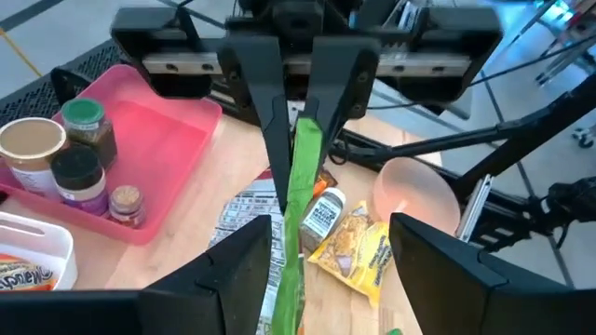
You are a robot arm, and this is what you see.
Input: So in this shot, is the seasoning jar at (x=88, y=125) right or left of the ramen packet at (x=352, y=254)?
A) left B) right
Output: A) left
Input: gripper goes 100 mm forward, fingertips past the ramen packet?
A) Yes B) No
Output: B) No
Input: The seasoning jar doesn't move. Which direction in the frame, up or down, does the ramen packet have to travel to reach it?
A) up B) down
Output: A) up
